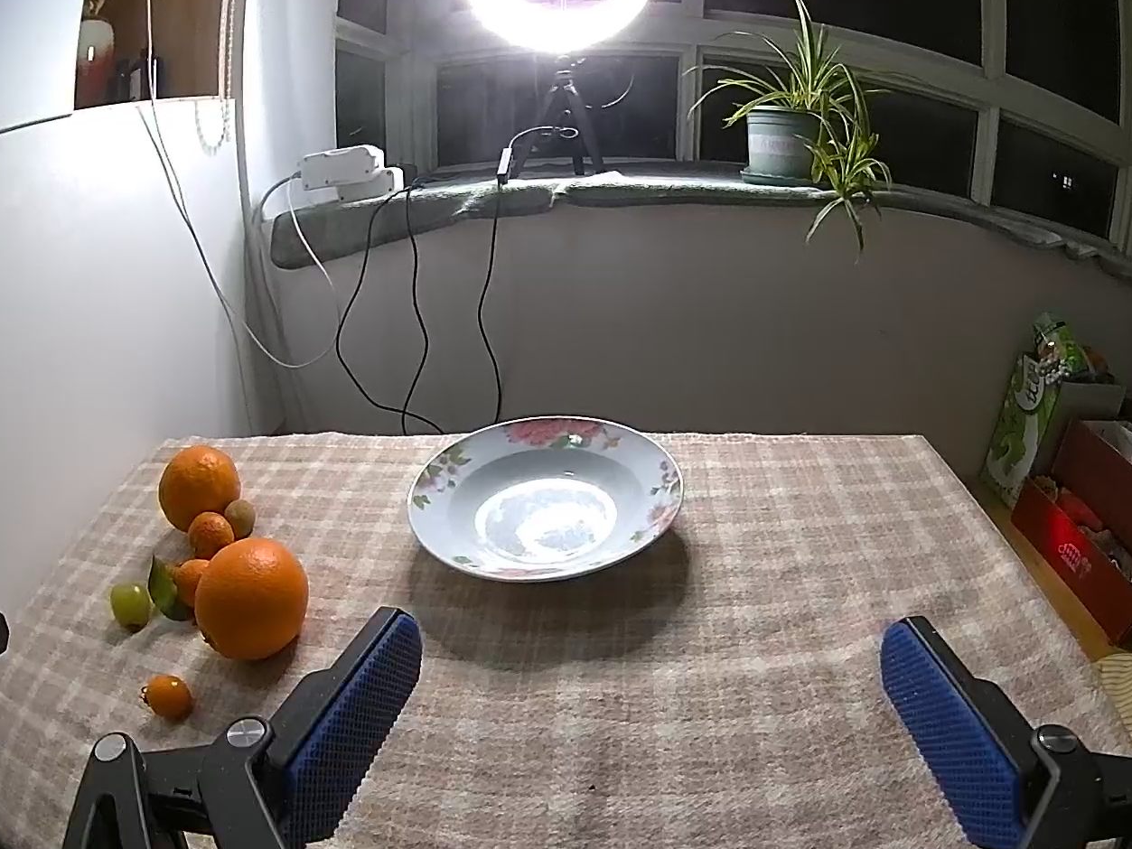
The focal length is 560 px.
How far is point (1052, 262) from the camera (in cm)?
66.9
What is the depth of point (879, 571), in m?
0.334
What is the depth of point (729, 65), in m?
1.132
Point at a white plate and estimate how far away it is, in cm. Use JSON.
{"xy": [530, 497], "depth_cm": 38.5}
